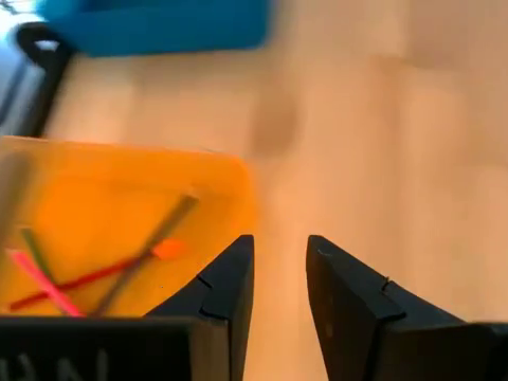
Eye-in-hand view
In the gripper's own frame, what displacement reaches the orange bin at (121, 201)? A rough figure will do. You'd move 14 centimeters to the left, 6 centimeters down and 21 centimeters forward.
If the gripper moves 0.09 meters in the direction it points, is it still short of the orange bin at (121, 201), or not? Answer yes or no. Yes
